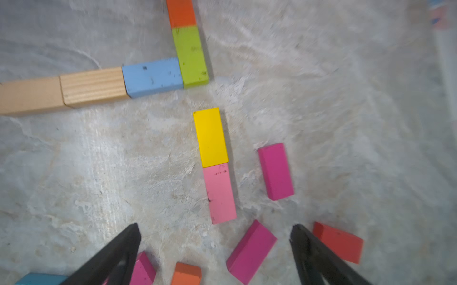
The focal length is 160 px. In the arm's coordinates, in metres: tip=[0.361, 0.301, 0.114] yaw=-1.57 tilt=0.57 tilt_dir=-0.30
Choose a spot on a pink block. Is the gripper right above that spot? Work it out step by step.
Pink block: pixel (219, 194)
Spot straight below the gripper: (204, 194)
Gap right in the image ~ 0.016 m
Gap up in the image ~ 0.004 m
Image right, in the arm's axes = (cos(yaw), sin(yaw)) = (cos(-1.57), sin(-1.57)) = (0.001, -1.000)
Image up, in the arm's axes = (-sin(yaw), cos(yaw)) = (1.000, 0.001)
Move = gap right * image right + gap up * image up = 0.016 * (0.001, -1.000) + 0.004 * (1.000, 0.001) = (0.004, -0.016) m
New position = tip + move = (0.361, 0.301) + (0.004, -0.016) = (0.365, 0.285) m
Distance to move = sqrt(0.004**2 + (-0.016)**2) = 0.016 m
Lined up (within 0.02 m)? 0.016 < 0.02, so yes
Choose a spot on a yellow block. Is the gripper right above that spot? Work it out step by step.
Yellow block: pixel (211, 137)
Spot straight below the gripper: (204, 194)
Gap right in the image ~ 0.005 m
Gap up in the image ~ 0.062 m
Image right, in the arm's axes = (cos(yaw), sin(yaw)) = (cos(-1.57), sin(-1.57)) = (0.001, -1.000)
Image up, in the arm's axes = (-sin(yaw), cos(yaw)) = (1.000, 0.001)
Move = gap right * image right + gap up * image up = 0.005 * (0.001, -1.000) + 0.062 * (1.000, 0.001) = (0.062, -0.005) m
New position = tip + move = (0.361, 0.301) + (0.062, -0.005) = (0.423, 0.296) m
Distance to move = sqrt(0.062**2 + (-0.005)**2) = 0.062 m
Lined up (within 0.02 m)? 0.062 >= 0.02, so no
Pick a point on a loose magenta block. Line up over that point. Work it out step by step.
Loose magenta block: pixel (251, 252)
Spot straight below the gripper: (204, 194)
Gap right in the image ~ 0.052 m
Gap up in the image ~ -0.056 m
Image right, in the arm's axes = (cos(yaw), sin(yaw)) = (cos(-1.57), sin(-1.57)) = (0.001, -1.000)
Image up, in the arm's axes = (-sin(yaw), cos(yaw)) = (1.000, 0.001)
Move = gap right * image right + gap up * image up = 0.052 * (0.001, -1.000) + (-0.056) * (1.000, 0.001) = (-0.056, -0.052) m
New position = tip + move = (0.361, 0.301) + (-0.056, -0.052) = (0.305, 0.249) m
Distance to move = sqrt((-0.056)**2 + (-0.052)**2) = 0.076 m
Already lined up (within 0.02 m)? 0.076 >= 0.02, so no
